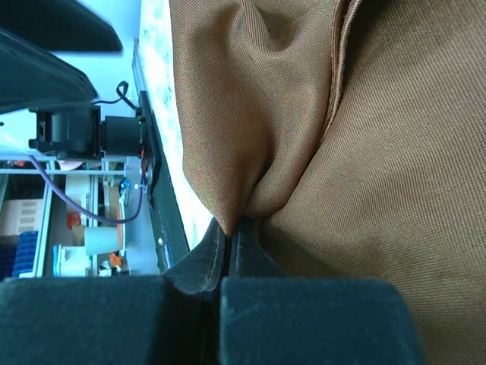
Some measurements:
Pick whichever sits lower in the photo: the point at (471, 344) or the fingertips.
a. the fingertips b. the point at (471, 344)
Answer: b.
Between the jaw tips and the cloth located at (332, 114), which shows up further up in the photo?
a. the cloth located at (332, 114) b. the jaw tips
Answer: a.
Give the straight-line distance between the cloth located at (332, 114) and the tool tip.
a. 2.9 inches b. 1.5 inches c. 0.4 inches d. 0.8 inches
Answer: a.
